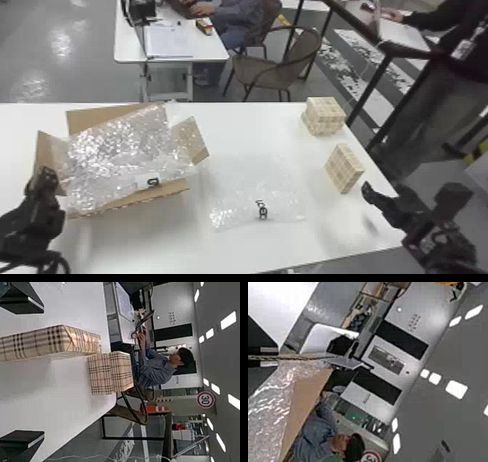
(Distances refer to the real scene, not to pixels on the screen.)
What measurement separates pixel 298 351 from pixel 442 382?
616.8 cm

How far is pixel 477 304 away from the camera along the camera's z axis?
7.545 meters

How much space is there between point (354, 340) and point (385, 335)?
943.9 cm

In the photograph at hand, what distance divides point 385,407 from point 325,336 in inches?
390.80

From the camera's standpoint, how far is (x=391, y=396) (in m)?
10.956

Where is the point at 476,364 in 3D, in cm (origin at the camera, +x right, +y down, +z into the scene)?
(228.4, -17.0, 508.2)

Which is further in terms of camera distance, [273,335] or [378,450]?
[378,450]

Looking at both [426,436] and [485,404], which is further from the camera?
[426,436]

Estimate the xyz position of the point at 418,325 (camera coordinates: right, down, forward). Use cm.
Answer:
(221.7, -204.7, 1059.0)

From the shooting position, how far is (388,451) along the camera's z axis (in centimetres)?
834.2

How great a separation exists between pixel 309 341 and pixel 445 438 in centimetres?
404.8

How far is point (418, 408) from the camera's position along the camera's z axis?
777.2 centimetres

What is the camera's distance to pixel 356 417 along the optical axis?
11215 mm

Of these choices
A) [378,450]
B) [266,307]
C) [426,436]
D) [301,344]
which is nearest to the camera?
[266,307]

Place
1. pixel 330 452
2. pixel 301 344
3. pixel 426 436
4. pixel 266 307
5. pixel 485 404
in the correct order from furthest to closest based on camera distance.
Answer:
1. pixel 426 436
2. pixel 485 404
3. pixel 330 452
4. pixel 301 344
5. pixel 266 307

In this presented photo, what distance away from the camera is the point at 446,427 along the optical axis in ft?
15.593

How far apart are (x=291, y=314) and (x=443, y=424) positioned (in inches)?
194.76

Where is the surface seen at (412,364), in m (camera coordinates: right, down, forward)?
(1.979, -0.361, 10.759)

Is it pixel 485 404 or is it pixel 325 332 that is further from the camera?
pixel 485 404

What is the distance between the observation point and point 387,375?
10.984 metres

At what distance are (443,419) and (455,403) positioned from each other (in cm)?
46.4

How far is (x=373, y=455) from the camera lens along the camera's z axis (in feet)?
16.183

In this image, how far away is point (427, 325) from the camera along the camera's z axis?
10.510m
